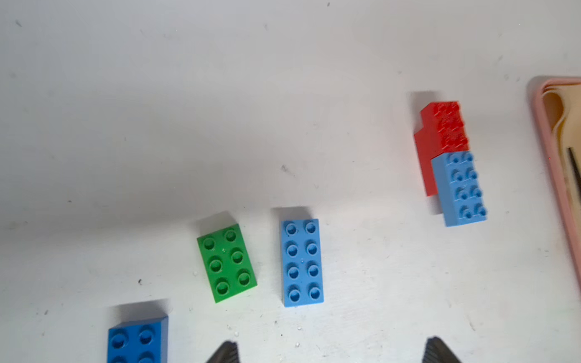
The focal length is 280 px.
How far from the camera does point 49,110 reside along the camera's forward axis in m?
0.251

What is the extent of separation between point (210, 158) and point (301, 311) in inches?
5.76

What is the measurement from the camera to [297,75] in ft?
0.942

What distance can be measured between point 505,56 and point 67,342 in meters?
0.516

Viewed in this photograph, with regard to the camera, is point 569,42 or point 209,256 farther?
point 569,42

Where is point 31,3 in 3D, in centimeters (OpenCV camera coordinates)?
(-21.1, -13.7, 27.0)

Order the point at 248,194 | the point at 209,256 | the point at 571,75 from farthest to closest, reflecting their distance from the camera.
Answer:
the point at 571,75, the point at 248,194, the point at 209,256

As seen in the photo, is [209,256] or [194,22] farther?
[194,22]

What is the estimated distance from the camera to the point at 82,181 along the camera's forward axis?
9.51 inches

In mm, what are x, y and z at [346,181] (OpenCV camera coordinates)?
(55, 1, 268)

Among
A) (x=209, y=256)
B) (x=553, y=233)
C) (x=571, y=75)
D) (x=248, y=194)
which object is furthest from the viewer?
(x=571, y=75)

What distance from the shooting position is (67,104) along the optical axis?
0.254 m

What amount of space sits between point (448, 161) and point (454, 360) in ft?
0.671

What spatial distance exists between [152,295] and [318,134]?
18.7cm

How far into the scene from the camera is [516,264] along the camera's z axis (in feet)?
0.883

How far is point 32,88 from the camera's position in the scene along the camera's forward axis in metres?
0.254

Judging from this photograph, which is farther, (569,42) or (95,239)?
(569,42)

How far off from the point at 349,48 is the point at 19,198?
30.7 centimetres

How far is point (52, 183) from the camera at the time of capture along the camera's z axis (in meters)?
0.239

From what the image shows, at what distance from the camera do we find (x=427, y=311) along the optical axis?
0.812ft

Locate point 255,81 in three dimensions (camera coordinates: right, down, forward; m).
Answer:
(-0.031, -0.089, 0.280)

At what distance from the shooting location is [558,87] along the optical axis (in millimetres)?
304

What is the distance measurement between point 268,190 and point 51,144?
0.548 feet
